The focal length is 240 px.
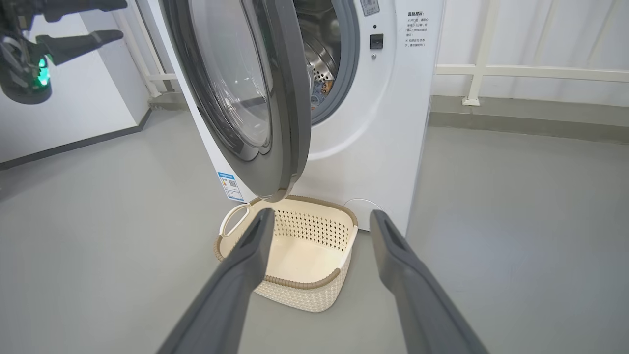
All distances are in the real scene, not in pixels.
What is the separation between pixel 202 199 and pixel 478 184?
897 mm

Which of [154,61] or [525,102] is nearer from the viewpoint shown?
[525,102]

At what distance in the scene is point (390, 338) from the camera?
42.3 centimetres

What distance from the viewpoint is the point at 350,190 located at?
1.827ft

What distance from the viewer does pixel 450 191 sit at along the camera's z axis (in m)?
0.726

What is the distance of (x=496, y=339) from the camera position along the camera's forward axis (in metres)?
0.401

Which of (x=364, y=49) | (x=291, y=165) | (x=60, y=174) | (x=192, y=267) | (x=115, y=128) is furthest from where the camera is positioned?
(x=115, y=128)

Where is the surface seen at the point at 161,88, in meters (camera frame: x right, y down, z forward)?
(-1.091, -0.625, 1.712)

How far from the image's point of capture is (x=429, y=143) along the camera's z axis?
976mm

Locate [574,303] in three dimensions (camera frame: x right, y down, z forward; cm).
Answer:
(48.7, 23.8, 42.8)

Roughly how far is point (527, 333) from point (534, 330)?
17 millimetres

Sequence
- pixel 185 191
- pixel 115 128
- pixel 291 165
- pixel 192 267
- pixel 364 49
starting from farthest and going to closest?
pixel 115 128 > pixel 185 191 > pixel 192 267 > pixel 364 49 > pixel 291 165

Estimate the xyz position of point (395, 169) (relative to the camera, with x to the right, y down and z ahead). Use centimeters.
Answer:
(16.0, -1.2, 48.0)

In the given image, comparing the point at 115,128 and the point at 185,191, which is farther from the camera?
the point at 115,128

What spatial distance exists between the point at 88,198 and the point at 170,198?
1.265 feet

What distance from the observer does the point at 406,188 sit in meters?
0.493

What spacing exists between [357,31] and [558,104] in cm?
116.4

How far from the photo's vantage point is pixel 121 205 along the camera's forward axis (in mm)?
860

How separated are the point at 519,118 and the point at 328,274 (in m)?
0.989

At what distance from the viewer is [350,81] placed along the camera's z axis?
437 millimetres

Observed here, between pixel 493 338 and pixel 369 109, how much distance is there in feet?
1.483

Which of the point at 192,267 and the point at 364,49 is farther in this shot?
the point at 192,267

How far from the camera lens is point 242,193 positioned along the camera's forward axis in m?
0.736
